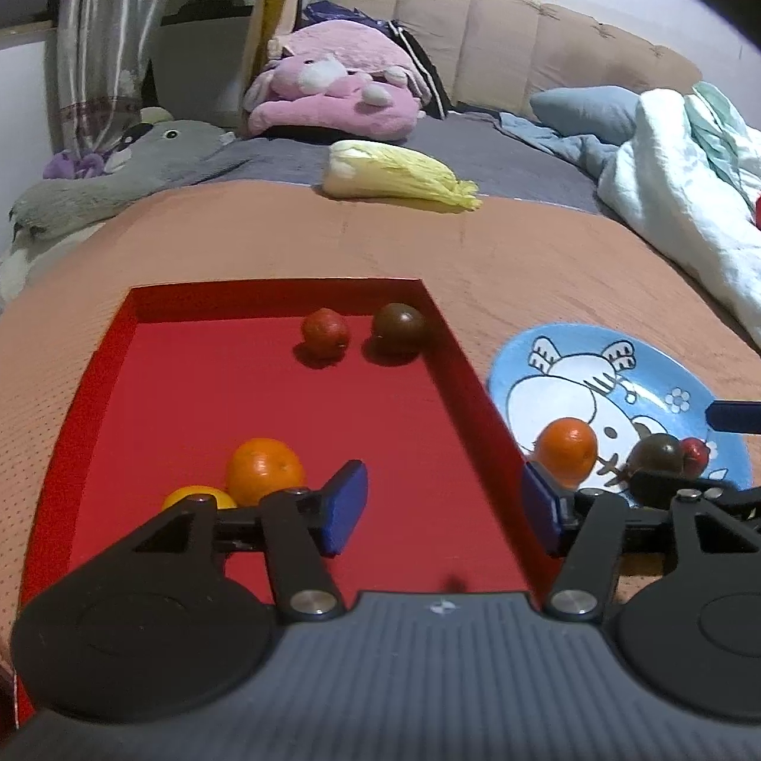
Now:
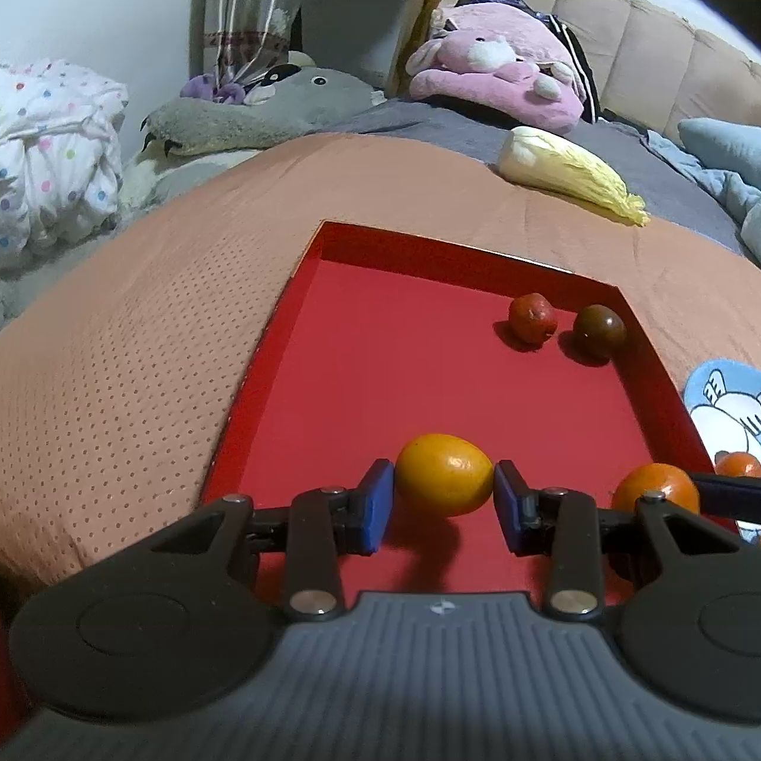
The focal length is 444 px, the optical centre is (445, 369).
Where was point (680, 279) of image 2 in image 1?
[513, 253]
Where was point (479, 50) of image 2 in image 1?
[308, 73]
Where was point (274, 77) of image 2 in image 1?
[129, 140]
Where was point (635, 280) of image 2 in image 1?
[455, 266]
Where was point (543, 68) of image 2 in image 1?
[376, 76]
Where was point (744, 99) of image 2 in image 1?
[597, 61]
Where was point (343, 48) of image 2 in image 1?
[196, 94]
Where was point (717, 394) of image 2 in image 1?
[549, 361]
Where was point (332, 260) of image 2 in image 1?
[147, 321]
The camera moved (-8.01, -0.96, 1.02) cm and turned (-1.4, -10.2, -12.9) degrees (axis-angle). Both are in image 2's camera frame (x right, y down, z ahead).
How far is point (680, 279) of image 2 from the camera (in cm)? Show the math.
In image 1: (513, 253)
Lens distortion: too large to triangulate
Depth ≈ 45.0 cm
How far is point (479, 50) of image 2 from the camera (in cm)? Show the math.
In image 1: (308, 73)
Lens distortion: too large to triangulate
Depth ≈ 76.0 cm
